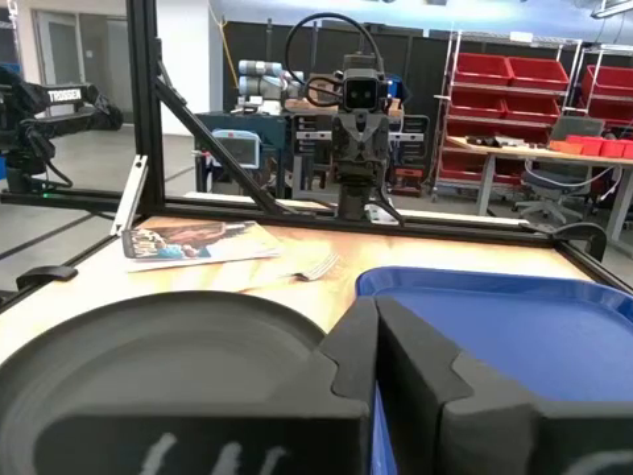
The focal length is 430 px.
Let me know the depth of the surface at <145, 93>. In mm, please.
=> 693 mm
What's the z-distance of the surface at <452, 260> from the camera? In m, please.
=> 0.636 m
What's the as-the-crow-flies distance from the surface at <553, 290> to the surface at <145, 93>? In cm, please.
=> 67.0 cm
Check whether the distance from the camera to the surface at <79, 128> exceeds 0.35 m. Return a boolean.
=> true
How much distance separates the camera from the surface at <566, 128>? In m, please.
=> 3.225 m
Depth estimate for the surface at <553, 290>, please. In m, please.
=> 0.536 m
